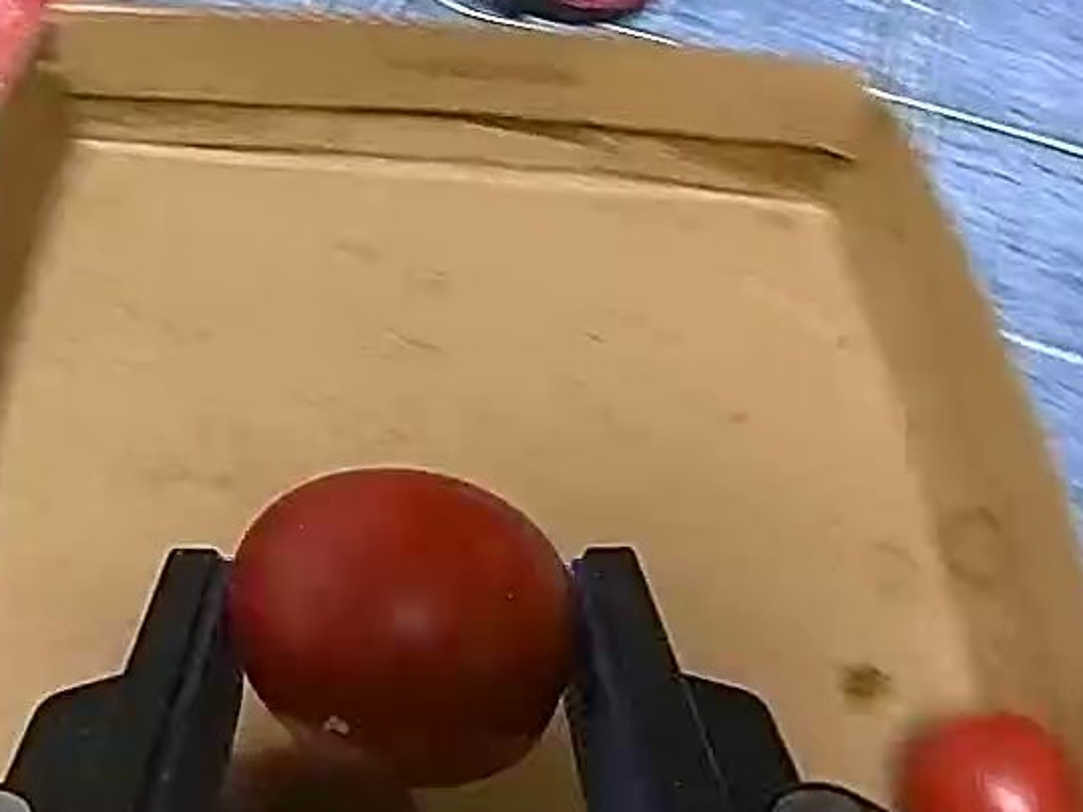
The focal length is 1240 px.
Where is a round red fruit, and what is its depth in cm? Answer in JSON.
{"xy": [402, 654], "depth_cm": 10.1}
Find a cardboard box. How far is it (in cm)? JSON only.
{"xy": [459, 123], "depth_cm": 29.4}
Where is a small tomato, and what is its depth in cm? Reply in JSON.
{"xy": [991, 786], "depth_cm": 17.4}
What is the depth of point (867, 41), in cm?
36.1
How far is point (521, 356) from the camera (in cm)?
26.0
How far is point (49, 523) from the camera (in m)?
0.22
